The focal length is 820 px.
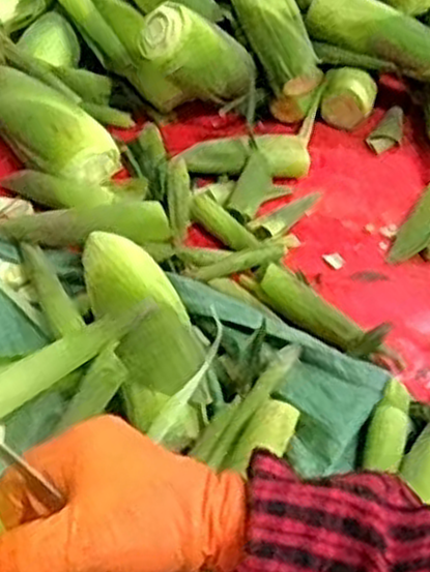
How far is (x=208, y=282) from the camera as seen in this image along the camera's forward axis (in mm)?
762

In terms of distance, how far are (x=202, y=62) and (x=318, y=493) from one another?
1.912 ft

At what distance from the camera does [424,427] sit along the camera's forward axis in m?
0.697

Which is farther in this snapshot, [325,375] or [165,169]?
[165,169]

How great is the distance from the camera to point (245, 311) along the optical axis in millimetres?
730

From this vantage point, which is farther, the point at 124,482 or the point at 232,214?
the point at 232,214

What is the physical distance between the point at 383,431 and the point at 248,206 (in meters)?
0.274

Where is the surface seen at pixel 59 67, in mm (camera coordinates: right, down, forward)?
(-176, -247, 899)

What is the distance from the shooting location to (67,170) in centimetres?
80.9

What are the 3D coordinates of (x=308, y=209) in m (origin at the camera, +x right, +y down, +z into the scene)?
(0.100, -0.083, 0.879)

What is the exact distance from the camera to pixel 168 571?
1.280 ft

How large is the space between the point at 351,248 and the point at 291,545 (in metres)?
0.512

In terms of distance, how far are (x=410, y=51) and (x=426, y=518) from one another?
0.681 m

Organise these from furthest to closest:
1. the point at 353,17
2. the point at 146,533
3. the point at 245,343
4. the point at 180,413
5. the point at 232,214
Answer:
1. the point at 353,17
2. the point at 232,214
3. the point at 245,343
4. the point at 180,413
5. the point at 146,533

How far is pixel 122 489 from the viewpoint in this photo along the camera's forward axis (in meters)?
0.390

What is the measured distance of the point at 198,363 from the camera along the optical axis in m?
0.660

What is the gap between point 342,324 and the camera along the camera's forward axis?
74.9 cm

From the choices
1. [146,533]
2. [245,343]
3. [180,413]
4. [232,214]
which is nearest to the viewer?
[146,533]

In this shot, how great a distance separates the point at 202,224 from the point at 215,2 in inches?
12.28

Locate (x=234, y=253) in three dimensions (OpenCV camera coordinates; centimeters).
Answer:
(1.8, -3.1, 78.2)

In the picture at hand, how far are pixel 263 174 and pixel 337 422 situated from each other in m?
0.316

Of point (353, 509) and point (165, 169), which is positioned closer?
point (353, 509)

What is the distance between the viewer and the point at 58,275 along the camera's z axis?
0.771 meters
